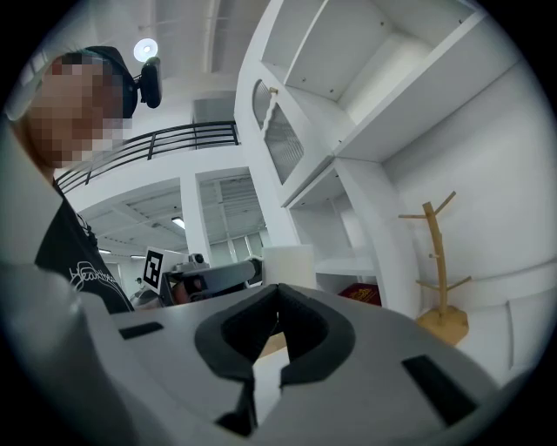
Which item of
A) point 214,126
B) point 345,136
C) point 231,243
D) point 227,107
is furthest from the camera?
point 231,243

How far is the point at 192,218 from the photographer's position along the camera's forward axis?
1373mm

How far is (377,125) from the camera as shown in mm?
165

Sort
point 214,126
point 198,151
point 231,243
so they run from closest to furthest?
point 198,151, point 214,126, point 231,243

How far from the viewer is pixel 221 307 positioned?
6.3 centimetres

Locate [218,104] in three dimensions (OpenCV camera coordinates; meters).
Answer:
(-1.631, -3.139, 2.645)

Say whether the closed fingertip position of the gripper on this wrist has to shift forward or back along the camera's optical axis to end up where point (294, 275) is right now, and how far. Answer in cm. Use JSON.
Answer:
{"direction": "forward", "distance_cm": 6.8}

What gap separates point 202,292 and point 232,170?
1.91 m

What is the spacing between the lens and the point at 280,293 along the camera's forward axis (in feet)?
0.32

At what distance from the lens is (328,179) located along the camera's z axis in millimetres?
317

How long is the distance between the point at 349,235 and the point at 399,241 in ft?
0.94

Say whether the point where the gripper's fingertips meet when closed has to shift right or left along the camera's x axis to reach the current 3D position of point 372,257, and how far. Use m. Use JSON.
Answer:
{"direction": "right", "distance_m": 0.188}

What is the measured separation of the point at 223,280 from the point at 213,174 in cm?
192.0

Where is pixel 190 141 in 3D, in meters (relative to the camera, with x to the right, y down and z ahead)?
(-1.592, -1.428, 1.887)

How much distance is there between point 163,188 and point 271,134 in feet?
6.28

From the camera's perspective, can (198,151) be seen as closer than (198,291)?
No

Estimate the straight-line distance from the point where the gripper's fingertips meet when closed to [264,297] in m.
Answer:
0.02

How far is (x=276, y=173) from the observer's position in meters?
0.48

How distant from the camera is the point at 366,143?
0.22m

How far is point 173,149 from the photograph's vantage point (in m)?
1.72

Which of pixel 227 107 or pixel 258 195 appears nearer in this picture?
pixel 258 195

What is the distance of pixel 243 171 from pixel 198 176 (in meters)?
0.64

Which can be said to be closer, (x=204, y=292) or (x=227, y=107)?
(x=204, y=292)

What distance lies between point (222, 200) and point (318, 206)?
257.4 centimetres

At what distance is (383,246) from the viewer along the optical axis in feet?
0.73

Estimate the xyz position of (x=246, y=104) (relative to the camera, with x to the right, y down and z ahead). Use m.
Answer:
(-0.404, -1.472, 1.309)

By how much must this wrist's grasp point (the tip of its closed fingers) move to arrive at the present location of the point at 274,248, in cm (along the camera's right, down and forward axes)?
(0.1, -1.3, 8.1)
